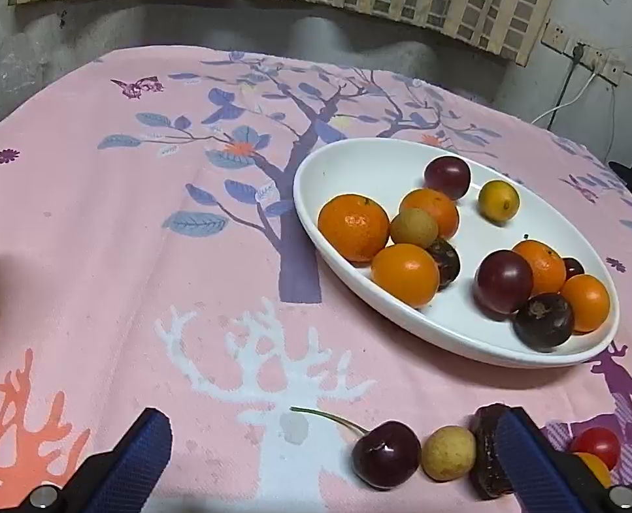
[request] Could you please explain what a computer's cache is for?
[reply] A cache keeps frequently used data close at hand so that it can be accessed more quickly.
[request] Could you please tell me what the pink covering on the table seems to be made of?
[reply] Printed fabric
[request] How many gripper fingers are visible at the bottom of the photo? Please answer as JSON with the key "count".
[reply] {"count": 2}
[request] Depth of pixel (x=583, y=271) from the viewer? Reply in plain English.
[reply] About 26.5 centimetres from the camera.
[request] how much farther is pixel (x=231, y=148) compared to the small pale yellow fruit located at (x=448, y=453)
Reply in plain English.
[reply] The gap is 19.3 centimetres.
[request] Length of the straight line joining pixel (x=125, y=158) and pixel (x=403, y=492)? Reply in plain English.
[reply] Approximately 30.8 centimetres.
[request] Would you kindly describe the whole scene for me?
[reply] A table is covered with a pink cloth printed with trees and antlered deer, and a white oval dish of orange, yellow and dark round fruits sits on it. More fruits lie on the cloth near the gripper, including a dark red one with a green stem. Behind the table is a grey wall with sockets and cables.
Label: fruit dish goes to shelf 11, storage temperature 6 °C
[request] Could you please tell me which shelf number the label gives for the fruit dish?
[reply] The label says the fruit dish goes to shelf 11.
